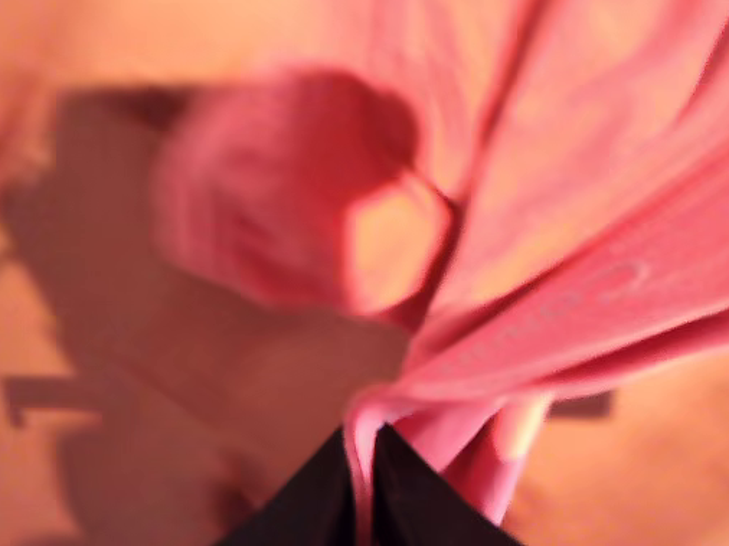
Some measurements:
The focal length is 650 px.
Measured in 3D, the distance from the spot at [224, 56] to the spot at [149, 329] is 3.3 inches.
distance from the spot at [715, 386] to the spot at [653, 467] is roughly 1.2 inches
Going straight from the spot at [128, 509] to the spot at [12, 320] covers 3.0 inches.
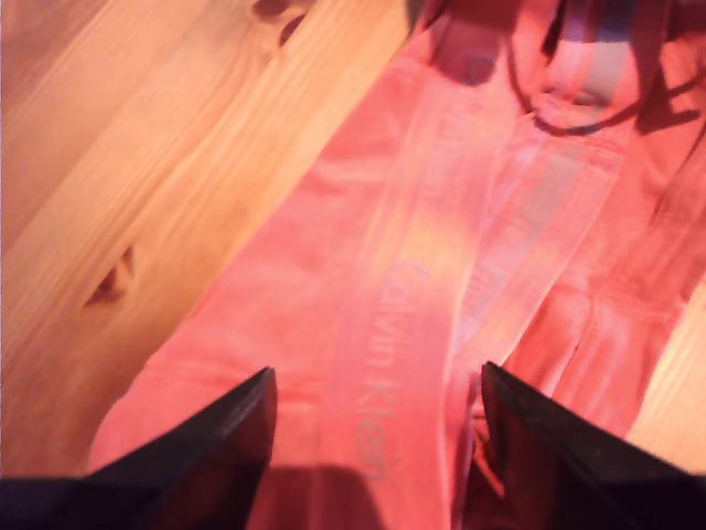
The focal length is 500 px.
Measured in 3D, the distance from the spot at [234, 460] to the paler waistband at [409, 287] is 4.1 inches.
distance from the spot at [275, 173] to the spot at [106, 435] is roughly 4.8 inches
Going straight from the spot at [541, 327] to the spot at [320, 182] covers 4.1 inches.
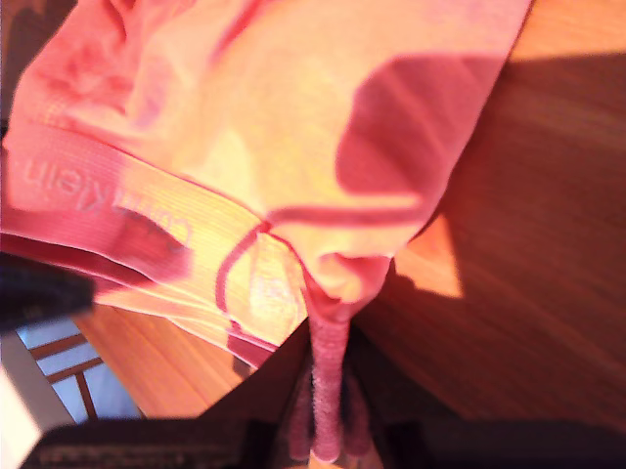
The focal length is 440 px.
Measured in 3D, the distance from the waistband at [147, 234] to the spot at [501, 97] is 4.9 inches.
distance from the spot at [247, 92] to the spot at [498, 226] is roughly 3.1 inches
Going straight from the spot at [294, 389] to the spot at [509, 109] covers 3.0 inches.
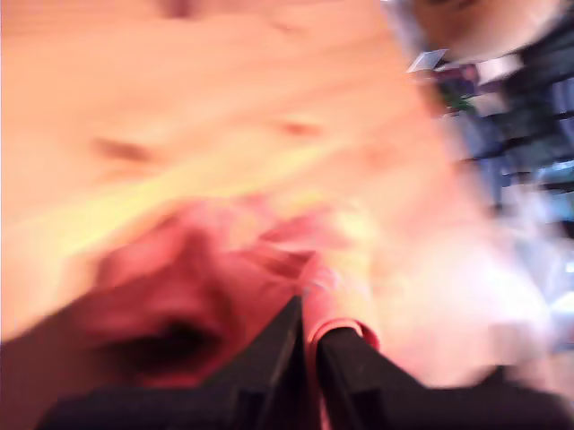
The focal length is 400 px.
Measured in 3D, the distance from the hem at [327, 309] to the spot at [107, 241] is 6.7 inches.
distance from the spot at [468, 358] to the spot at [417, 293] is roughly 4.4 inches
Going straight from the spot at [287, 32] to the spot at [436, 238] covers 11.0 inches.
